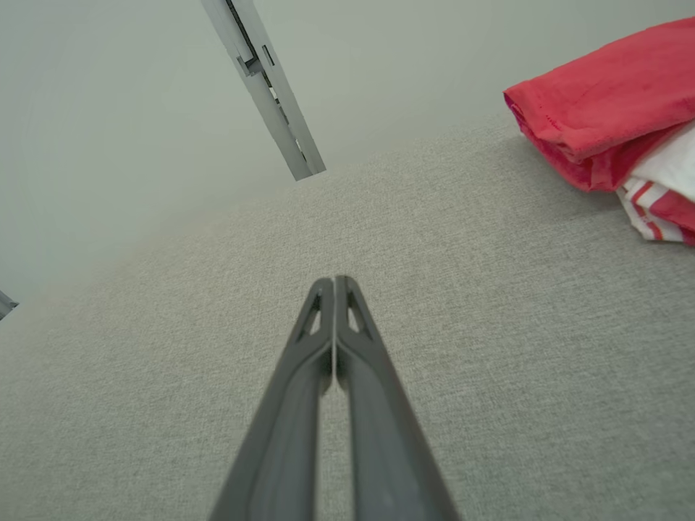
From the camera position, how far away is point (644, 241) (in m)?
0.196

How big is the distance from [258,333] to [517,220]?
0.623 feet

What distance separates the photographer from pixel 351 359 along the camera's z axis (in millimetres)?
76

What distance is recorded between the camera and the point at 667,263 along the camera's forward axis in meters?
0.183

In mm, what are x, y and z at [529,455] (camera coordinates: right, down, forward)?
(73, 79, 148)

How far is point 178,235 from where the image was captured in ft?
1.494

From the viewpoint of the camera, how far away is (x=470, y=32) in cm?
61.1

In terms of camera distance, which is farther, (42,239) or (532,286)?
(42,239)

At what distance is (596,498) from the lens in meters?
0.131

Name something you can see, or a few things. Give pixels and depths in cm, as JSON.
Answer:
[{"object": "garment", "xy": [619, 80], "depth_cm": 22.5}]

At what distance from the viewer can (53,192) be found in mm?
793

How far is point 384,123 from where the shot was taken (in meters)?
0.701

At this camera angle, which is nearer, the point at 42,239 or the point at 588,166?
the point at 588,166

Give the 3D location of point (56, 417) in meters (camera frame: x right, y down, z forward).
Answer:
(-0.232, 0.127, 0.264)

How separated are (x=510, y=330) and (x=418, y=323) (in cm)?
4.7

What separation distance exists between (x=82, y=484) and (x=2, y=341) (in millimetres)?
372

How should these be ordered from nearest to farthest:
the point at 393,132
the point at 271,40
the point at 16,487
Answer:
the point at 16,487
the point at 271,40
the point at 393,132

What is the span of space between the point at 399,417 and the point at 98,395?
0.297 metres
